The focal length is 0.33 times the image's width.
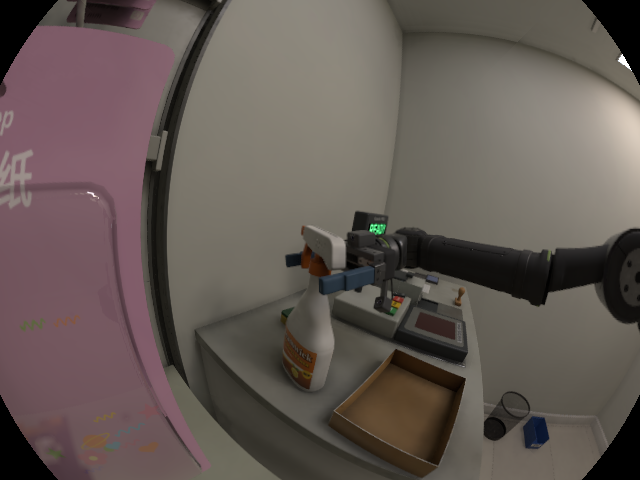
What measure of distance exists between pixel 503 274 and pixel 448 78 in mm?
1457

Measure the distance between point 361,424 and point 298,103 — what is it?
70.8 cm

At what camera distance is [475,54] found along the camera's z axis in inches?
30.64

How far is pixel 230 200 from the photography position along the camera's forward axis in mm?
418

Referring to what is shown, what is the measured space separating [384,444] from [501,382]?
1511 millimetres

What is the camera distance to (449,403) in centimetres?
26.7

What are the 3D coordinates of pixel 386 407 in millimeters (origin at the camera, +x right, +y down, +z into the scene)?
(113, 285, 274)

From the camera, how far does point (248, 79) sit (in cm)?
35.2

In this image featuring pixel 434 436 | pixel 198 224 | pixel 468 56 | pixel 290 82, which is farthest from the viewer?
pixel 468 56

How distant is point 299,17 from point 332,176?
550 mm

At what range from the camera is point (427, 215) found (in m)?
1.152

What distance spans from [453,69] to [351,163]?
1134mm

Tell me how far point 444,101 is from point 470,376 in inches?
56.21

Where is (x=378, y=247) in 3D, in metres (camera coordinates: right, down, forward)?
(0.089, 0.011, 0.317)

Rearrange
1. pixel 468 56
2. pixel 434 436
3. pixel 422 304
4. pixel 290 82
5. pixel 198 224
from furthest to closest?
1. pixel 468 56
2. pixel 422 304
3. pixel 290 82
4. pixel 198 224
5. pixel 434 436

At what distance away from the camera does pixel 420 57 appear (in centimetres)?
100.7

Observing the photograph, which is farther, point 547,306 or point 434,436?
point 547,306

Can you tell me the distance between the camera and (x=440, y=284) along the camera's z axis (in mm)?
999

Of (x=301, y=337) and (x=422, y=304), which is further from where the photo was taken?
(x=422, y=304)

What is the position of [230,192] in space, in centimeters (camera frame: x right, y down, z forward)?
(-18.6, -9.9, 41.2)

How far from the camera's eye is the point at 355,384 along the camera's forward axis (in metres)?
0.332

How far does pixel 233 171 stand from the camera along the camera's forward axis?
0.404m

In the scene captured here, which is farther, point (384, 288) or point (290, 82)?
point (290, 82)
